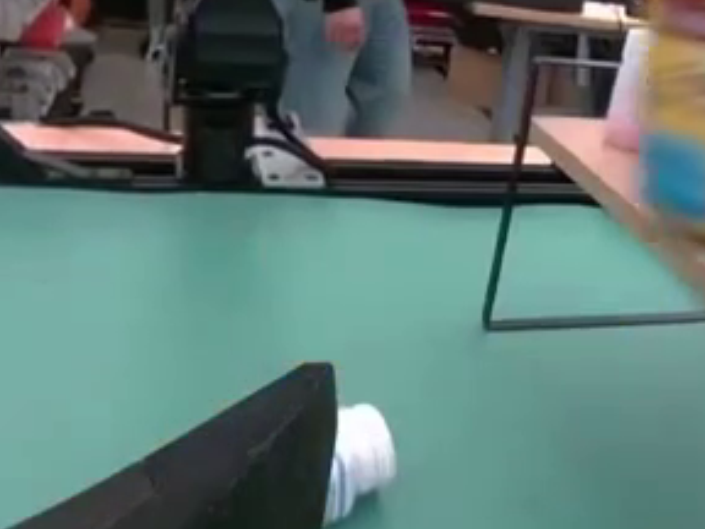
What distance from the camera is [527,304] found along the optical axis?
54.7 cm

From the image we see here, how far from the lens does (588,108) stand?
3.445 m

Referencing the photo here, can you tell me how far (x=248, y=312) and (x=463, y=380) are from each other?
0.143m

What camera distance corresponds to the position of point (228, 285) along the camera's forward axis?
53.5 centimetres

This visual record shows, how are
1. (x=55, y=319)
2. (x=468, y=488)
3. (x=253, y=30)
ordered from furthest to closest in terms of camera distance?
1. (x=253, y=30)
2. (x=55, y=319)
3. (x=468, y=488)

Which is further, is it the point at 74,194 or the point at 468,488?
the point at 74,194

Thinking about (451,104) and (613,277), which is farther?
(451,104)

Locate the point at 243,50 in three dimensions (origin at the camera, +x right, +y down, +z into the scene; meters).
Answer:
(-0.077, -0.156, 0.592)

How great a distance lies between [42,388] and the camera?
0.430 metres

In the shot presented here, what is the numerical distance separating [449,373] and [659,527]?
0.150m

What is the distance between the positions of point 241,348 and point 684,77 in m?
0.318

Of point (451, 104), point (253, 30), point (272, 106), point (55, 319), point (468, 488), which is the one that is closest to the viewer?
point (468, 488)

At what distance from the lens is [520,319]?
1.733 ft

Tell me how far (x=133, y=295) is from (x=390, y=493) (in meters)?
0.224

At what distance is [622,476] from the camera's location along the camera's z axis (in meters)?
0.399

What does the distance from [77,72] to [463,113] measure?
5.220ft

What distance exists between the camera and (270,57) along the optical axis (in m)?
0.602

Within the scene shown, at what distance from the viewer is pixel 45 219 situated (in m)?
0.594

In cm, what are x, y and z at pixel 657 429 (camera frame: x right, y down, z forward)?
(17.5, 9.5, 43.6)

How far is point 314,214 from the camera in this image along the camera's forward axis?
2.108ft

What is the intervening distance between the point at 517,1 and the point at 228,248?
6.524ft

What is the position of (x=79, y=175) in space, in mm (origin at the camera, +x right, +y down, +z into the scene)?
(-203, -68, 632)

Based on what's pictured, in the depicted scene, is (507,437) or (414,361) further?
(414,361)
